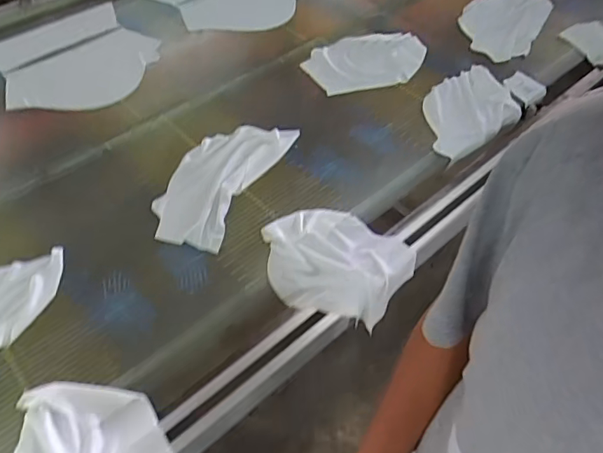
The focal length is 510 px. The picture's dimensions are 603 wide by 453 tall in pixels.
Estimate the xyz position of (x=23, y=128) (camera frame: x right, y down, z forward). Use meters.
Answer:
(-0.621, -0.220, 1.131)

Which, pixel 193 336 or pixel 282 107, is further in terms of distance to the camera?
pixel 282 107

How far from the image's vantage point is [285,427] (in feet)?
4.76

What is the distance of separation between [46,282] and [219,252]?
297 mm

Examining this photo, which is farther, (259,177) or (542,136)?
(259,177)

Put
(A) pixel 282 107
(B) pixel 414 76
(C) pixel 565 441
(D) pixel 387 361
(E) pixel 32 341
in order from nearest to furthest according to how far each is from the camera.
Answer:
(C) pixel 565 441 → (E) pixel 32 341 → (A) pixel 282 107 → (B) pixel 414 76 → (D) pixel 387 361

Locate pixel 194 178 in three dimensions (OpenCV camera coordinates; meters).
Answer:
(-0.216, -0.097, 1.023)

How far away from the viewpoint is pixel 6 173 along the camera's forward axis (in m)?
1.03

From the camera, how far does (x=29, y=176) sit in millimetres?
1036

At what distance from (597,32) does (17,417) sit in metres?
1.59

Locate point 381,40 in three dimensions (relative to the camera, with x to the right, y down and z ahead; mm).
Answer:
(212, -495, 1344)

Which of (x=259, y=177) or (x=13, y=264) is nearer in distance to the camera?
(x=13, y=264)

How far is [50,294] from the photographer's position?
33.94 inches

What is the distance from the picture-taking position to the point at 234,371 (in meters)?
0.75

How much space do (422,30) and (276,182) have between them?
731 mm

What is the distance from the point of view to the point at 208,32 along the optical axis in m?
1.32

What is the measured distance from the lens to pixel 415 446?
1.673ft

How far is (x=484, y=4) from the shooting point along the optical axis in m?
1.50

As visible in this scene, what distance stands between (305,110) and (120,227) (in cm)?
48.5

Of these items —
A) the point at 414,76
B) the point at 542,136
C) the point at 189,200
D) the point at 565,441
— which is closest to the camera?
the point at 565,441

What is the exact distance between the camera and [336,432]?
4.736 ft

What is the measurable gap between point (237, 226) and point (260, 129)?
253 millimetres

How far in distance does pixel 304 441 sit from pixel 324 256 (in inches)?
29.74
